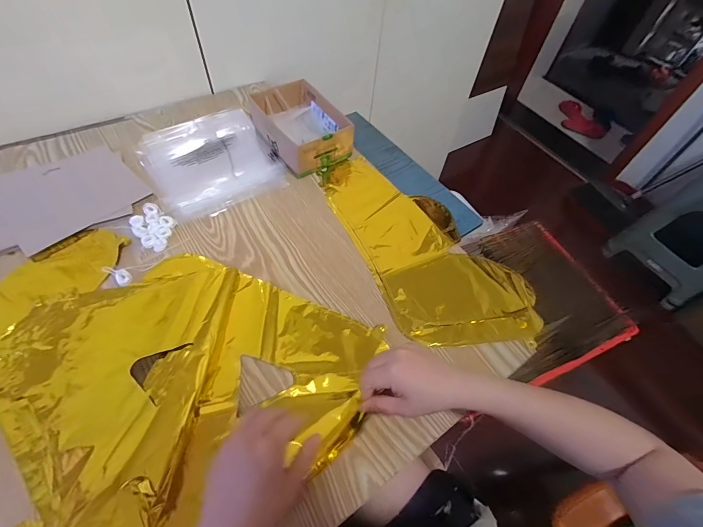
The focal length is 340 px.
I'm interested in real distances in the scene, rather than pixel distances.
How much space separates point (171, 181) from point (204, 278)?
228 mm

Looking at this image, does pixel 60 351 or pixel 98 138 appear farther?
pixel 98 138

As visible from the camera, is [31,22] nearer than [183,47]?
Yes

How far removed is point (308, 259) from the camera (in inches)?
20.86

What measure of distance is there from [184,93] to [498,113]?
1.917 meters

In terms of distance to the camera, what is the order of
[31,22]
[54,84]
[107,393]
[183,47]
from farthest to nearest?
[183,47], [54,84], [31,22], [107,393]

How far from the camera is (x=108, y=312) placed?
0.450 m

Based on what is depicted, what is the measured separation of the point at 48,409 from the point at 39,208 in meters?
0.329

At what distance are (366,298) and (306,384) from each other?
5.85 inches

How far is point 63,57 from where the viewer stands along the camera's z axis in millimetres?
599

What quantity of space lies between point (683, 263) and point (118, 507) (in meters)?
2.051

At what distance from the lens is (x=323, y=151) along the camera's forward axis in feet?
2.000

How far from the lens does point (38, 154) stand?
616 millimetres

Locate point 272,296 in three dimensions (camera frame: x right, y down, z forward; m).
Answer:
(-0.112, 0.047, 0.484)

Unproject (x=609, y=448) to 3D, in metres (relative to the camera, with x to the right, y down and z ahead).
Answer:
(0.256, 0.184, 0.337)

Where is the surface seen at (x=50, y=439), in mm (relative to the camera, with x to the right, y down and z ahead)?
(-324, 190, 368)

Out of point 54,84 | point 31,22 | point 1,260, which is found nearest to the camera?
point 1,260

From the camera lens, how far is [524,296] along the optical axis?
52.3cm

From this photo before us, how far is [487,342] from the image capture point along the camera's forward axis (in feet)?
1.568

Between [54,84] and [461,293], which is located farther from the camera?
[54,84]

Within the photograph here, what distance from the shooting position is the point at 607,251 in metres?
1.762

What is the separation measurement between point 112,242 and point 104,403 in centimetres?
24.4

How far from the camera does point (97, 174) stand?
1.912 feet
